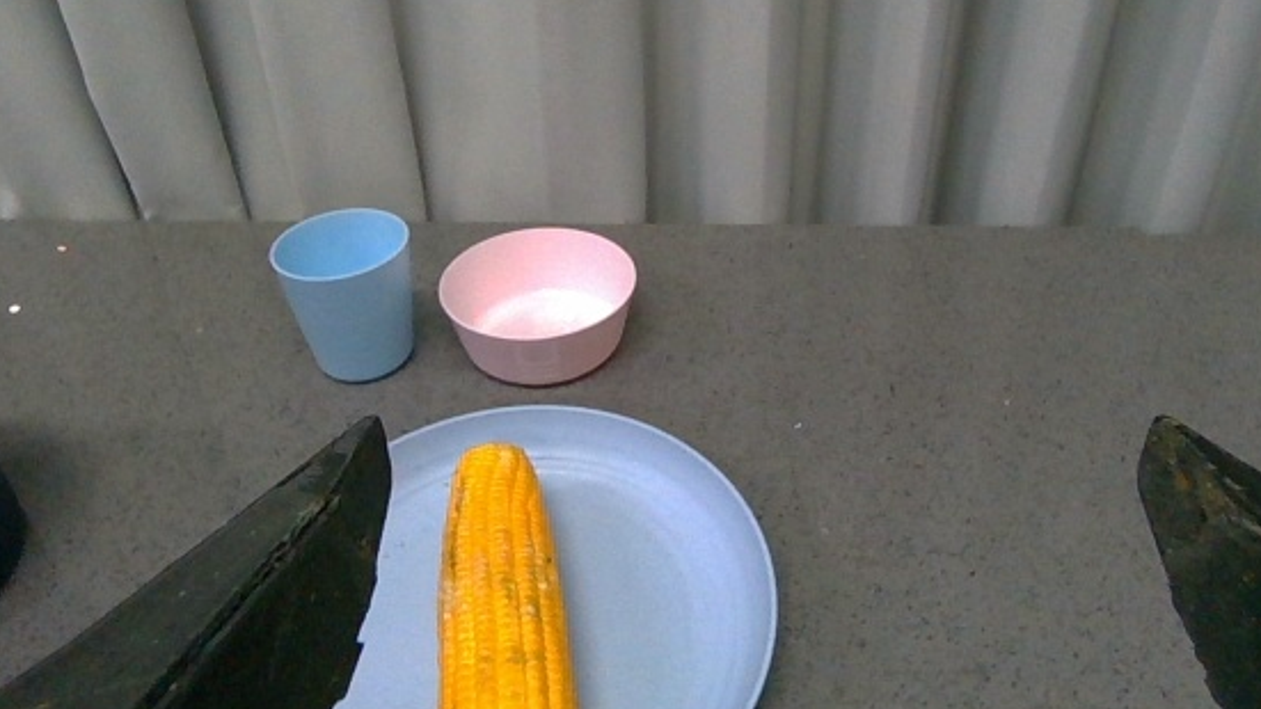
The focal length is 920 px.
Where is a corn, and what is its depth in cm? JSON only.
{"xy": [511, 705], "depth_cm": 31.5}
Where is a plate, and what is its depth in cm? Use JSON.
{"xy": [662, 545], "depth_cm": 42.8}
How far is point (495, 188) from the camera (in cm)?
70.8
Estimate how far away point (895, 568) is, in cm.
42.5
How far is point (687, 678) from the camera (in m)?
0.368
